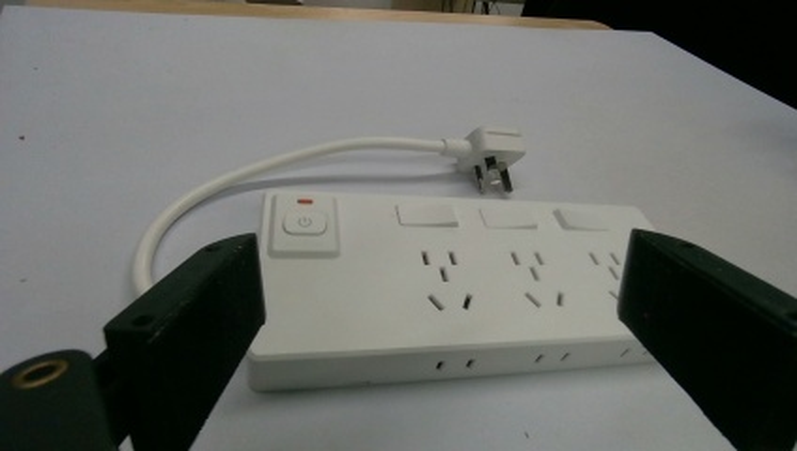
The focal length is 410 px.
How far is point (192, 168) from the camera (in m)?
0.229
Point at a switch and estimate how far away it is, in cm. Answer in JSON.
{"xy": [420, 215], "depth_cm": 19.7}
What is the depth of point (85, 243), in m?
0.182
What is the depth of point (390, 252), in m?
0.179
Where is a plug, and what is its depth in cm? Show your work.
Location: (491, 149)
Edges: (484, 126), (484, 185)
Size in pixels = 185 - 126 = 59 px
True size ~ 3.6 cm
Depth = focal length * true size / size in pixels = 410 * 3.6 / 59 = 25.0 cm
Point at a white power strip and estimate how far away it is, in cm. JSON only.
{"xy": [423, 288], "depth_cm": 16.9}
